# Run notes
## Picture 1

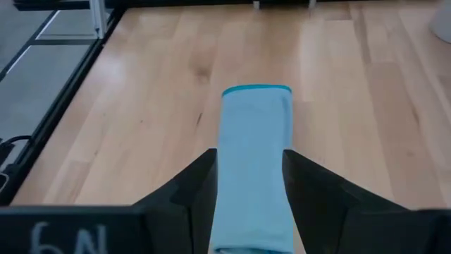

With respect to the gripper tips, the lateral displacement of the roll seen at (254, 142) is 0.9 inches right.
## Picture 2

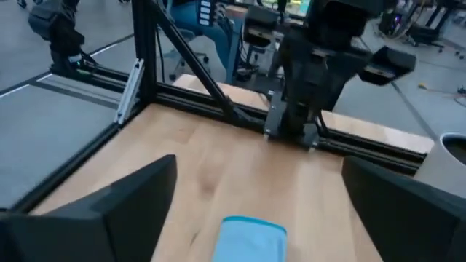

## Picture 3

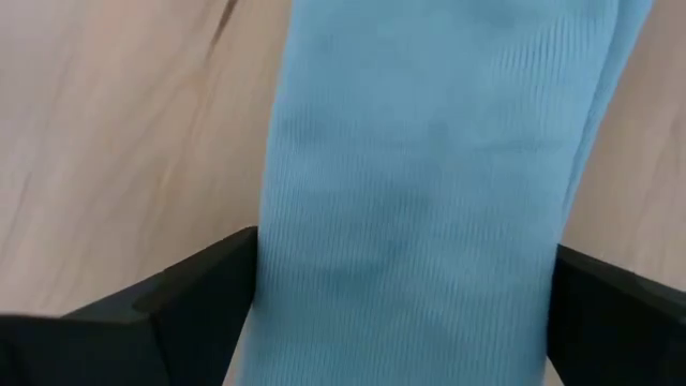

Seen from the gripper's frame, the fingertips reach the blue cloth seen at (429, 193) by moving 0.5 inches right, 0.9 inches up and 0.3 inches back.
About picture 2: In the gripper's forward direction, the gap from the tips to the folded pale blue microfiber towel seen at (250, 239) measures 6.5 inches.
